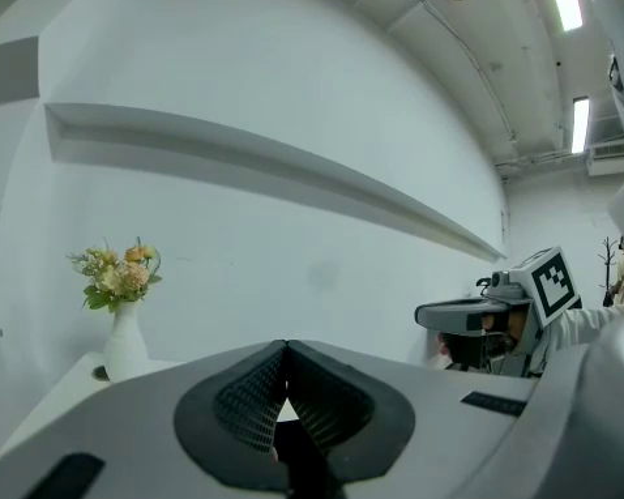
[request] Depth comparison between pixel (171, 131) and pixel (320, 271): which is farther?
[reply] Pixel (320, 271)
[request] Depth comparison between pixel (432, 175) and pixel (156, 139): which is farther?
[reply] Pixel (432, 175)
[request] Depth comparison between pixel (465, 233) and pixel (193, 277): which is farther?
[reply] Pixel (465, 233)
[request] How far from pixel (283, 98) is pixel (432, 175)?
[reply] Roughly 105.5cm
